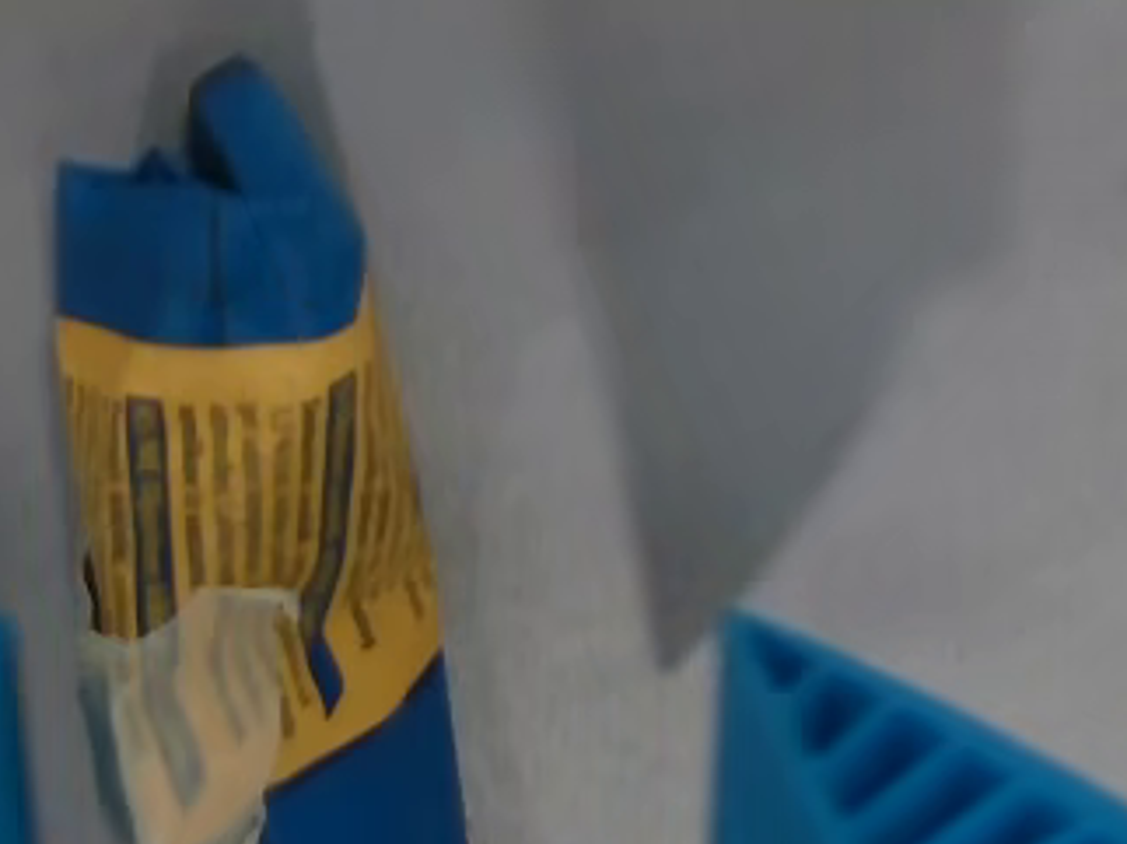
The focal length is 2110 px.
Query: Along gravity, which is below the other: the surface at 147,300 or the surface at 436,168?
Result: The surface at 436,168
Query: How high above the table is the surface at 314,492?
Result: Approximately 30mm
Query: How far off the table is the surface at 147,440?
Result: Approximately 34mm
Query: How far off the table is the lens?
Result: Approximately 197mm
